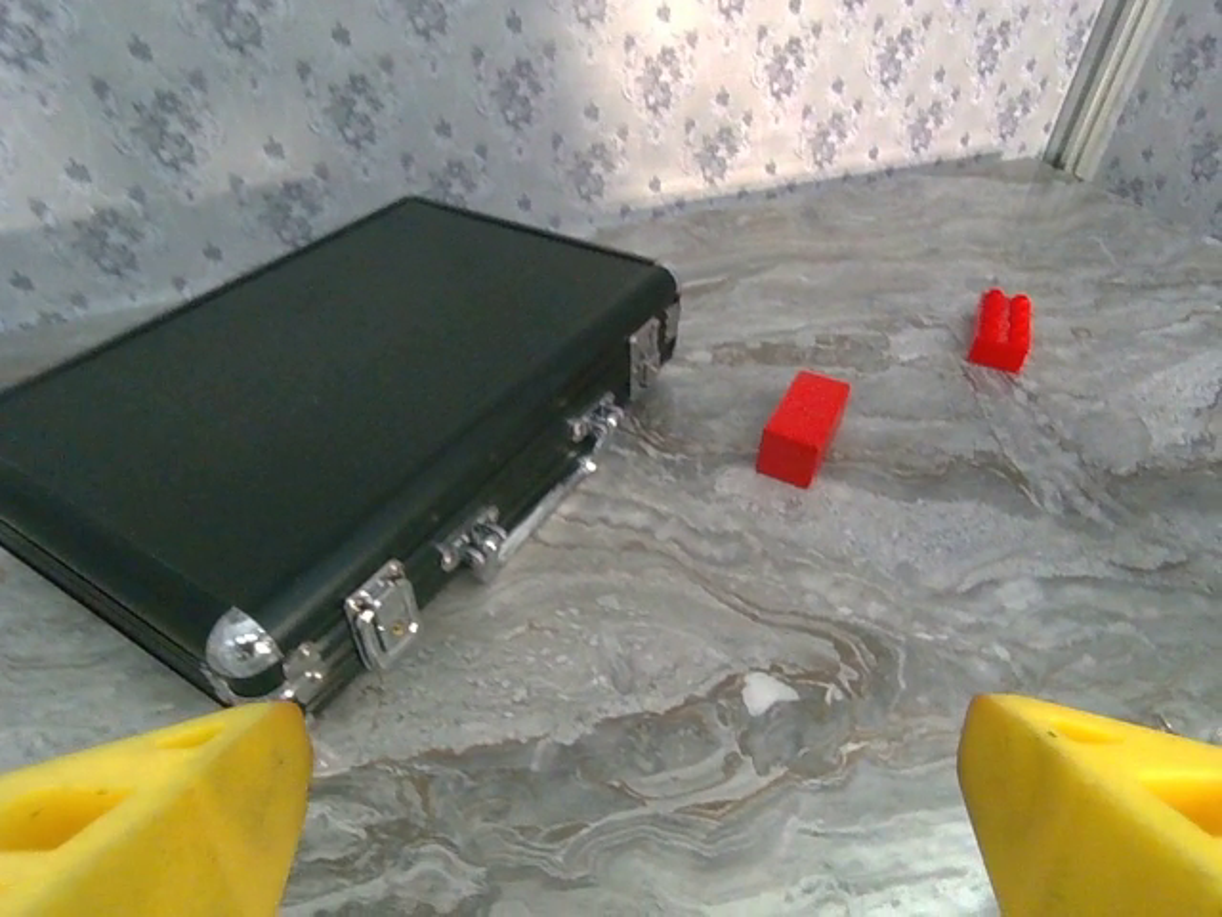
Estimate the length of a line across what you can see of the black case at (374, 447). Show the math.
True size ≈ 30.7 cm
Opposite edges: (70, 593), (680, 302)
Size in the image = √((680 − 70)² + (593 − 302)²) = 676 px
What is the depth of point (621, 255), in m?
0.419
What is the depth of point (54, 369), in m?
0.331
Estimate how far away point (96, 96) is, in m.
0.446
